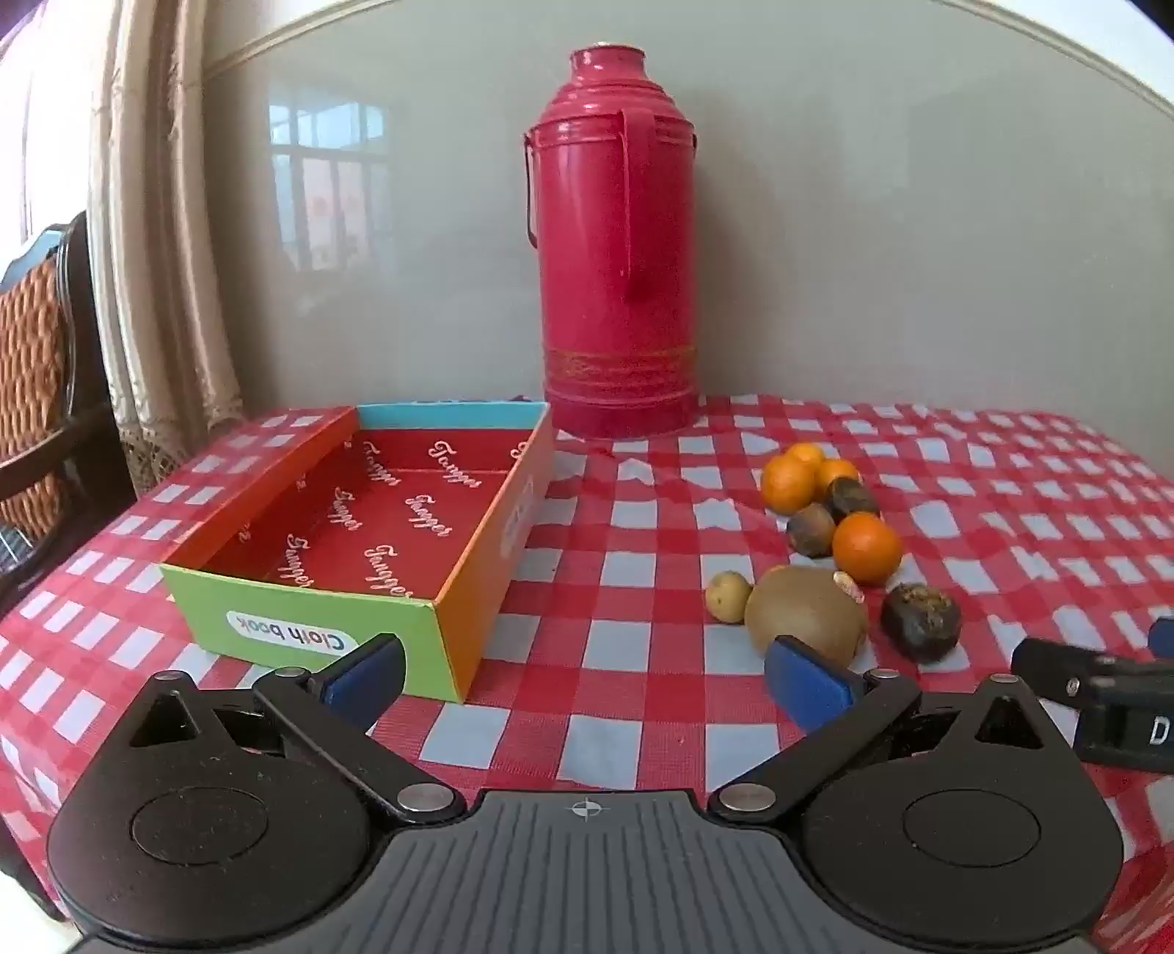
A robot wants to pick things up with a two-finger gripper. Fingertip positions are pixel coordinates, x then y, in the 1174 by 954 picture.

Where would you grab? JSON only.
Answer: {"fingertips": [[851, 627], [979, 640]]}

